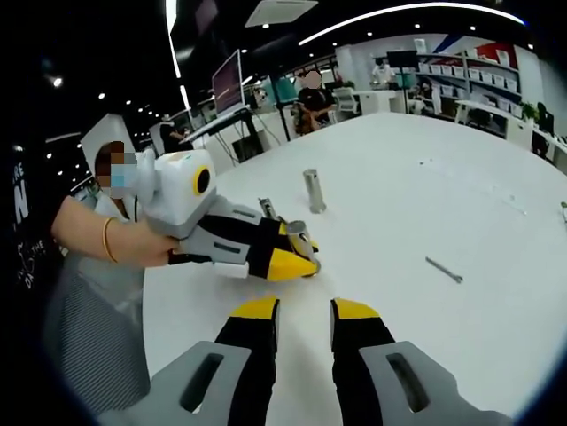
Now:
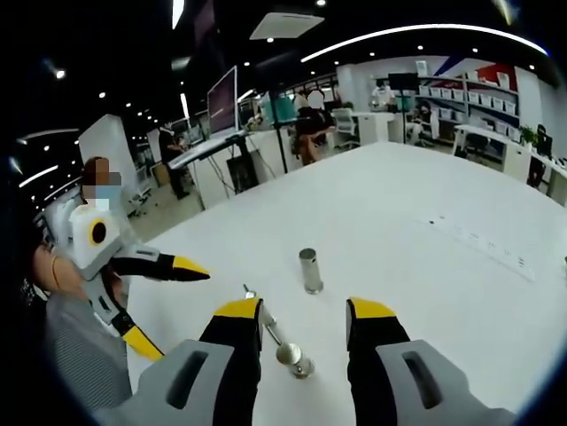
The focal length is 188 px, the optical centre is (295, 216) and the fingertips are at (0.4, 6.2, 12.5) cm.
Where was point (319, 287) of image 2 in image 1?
[322, 207]
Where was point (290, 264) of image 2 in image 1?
[297, 197]
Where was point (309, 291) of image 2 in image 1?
[314, 211]
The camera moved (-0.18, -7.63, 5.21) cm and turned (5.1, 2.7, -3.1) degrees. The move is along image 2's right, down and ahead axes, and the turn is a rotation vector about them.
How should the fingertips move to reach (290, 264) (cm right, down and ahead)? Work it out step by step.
Match in image 1: (297, 197)
Lens distortion: small
With the camera's turn undone = (297, 197) rotated by (-5.1, -2.7, 3.1) degrees = (289, 214)
Shift in y = 214 - 264 = -50 px
Pixels from centre = 214 - 216 = -2 px
Depth = (focal length * move down - pixels from centre * move ahead) / shift = (188 * (-7.63) - (-2) * 5.21) / (-50) = (-1434.44 - (-10.42)) / (-50) = -1424.02 / (-50) = 28.5 cm
Right of the camera = (x - centre x) * depth / focal length = (290 - 295) * 28.5 / 188 = -0.8 cm
Down from the camera = (y - centre y) * depth / focal length = (264 - 216) * 28.5 / 188 = 7.3 cm
From the fingertips = (right, down, depth) - fingertips = (-0.8, 7.3, 28.5) - (0.4, 6.2, 12.5) = (-1.2, 1.1, 16.0) cm
Between the fingers? no
